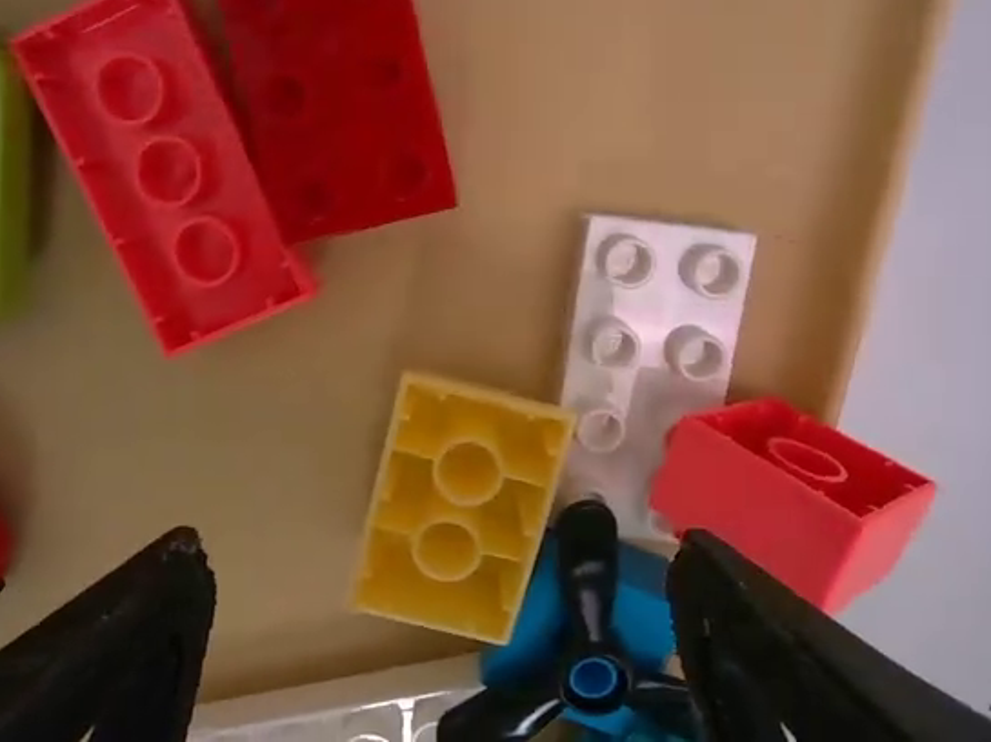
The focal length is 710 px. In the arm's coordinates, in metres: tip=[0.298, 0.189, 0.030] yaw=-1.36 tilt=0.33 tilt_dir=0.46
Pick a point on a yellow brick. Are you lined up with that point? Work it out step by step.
Yellow brick: at (473, 459)
Where the gripper would land: (454, 468)
Offset right in the picture ≈ 0.003 m
Offset up in the picture ≈ 0.001 m
Picture right, in the arm's axes = (cos(yaw), sin(yaw)) = (cos(-1.36), sin(-1.36)) = (0.209, -0.978)
Picture up, in the arm's axes = (-sin(yaw), cos(yaw)) = (0.978, 0.209)
Move = offset right * picture right + offset up * picture up = 0.003 * (0.209, -0.978) + 0.001 * (0.978, 0.209) = (0.002, -0.003) m
New position = tip + move = (0.298, 0.189) + (0.002, -0.003) = (0.300, 0.186) m
Length of the move = sqrt(0.002^2 + (-0.003)^2) = 0.004 m
Lined up (within 0.02 m)? 0.004 < 0.02, so yes
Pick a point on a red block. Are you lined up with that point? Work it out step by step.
Red block: at (342, 131)
Where the gripper would land: (454, 468)
Offset right in the picture ≈ -0.019 m
Offset up in the picture ≈ 0.061 m
Picture right, in the arm's axes = (cos(yaw), sin(yaw)) = (cos(-1.36), sin(-1.36)) = (0.209, -0.978)
Picture up, in the arm's axes = (-sin(yaw), cos(yaw)) = (0.978, 0.209)
Move = offset right * picture right + offset up * picture up = -0.019 * (0.209, -0.978) + 0.061 * (0.978, 0.209) = (0.056, 0.031) m
New position = tip + move = (0.298, 0.189) + (0.056, 0.031) = (0.354, 0.220) m
Length of the move = sqrt(0.056^2 + 0.031^2) = 0.064 m
Lined up (within 0.02 m)? 0.064 >= 0.02, so no
